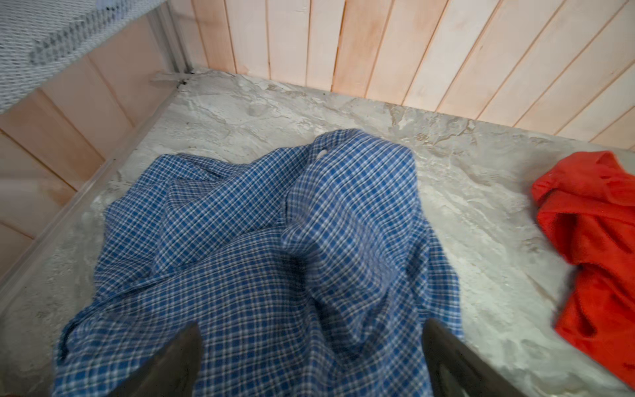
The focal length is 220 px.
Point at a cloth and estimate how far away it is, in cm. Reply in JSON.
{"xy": [287, 250], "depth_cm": 15.2}
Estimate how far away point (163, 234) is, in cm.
19.0
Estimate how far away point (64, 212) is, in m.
0.269
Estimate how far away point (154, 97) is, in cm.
38.8
